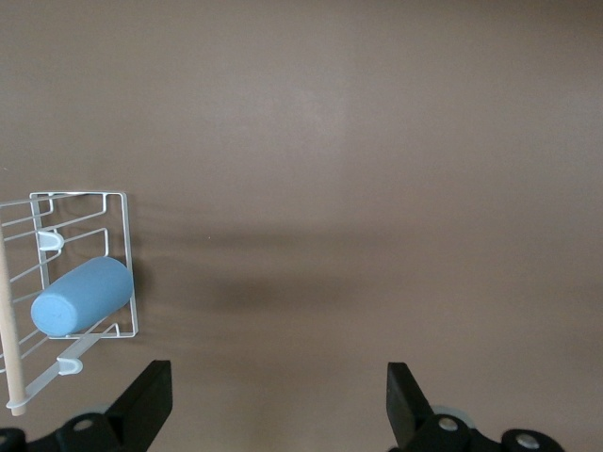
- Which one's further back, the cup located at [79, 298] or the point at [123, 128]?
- The point at [123, 128].
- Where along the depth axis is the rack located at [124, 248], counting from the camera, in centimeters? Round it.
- 55 cm.
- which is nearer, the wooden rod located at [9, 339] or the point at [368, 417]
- The wooden rod located at [9, 339].
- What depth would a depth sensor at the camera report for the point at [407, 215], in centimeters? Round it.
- 56 cm.
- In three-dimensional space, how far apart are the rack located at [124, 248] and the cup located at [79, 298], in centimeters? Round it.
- 14 cm.
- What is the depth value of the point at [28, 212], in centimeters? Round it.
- 53 cm.
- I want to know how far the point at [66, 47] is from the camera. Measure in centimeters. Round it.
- 49 cm.
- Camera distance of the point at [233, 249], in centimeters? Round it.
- 56 cm.
